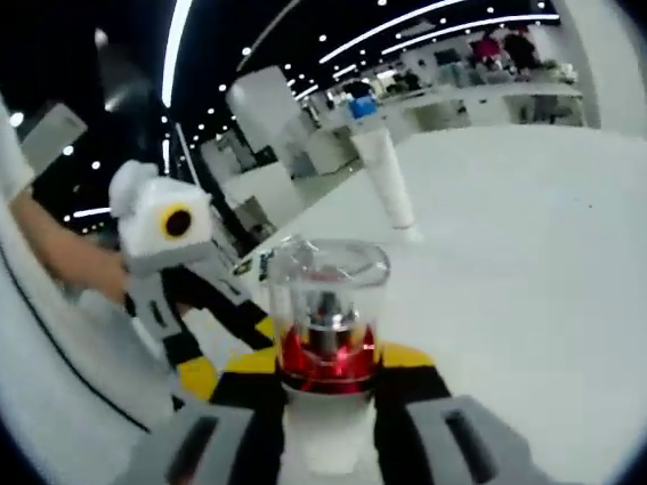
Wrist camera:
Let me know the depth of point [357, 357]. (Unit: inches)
approx. 3.1 inches
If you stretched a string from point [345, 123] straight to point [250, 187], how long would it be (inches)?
approx. 69.4 inches
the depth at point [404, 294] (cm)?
approx. 28.7 centimetres
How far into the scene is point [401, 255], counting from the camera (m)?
approx. 0.353 metres
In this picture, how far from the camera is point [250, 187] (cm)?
approx. 198.3 centimetres
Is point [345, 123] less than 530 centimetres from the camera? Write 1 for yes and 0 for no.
1
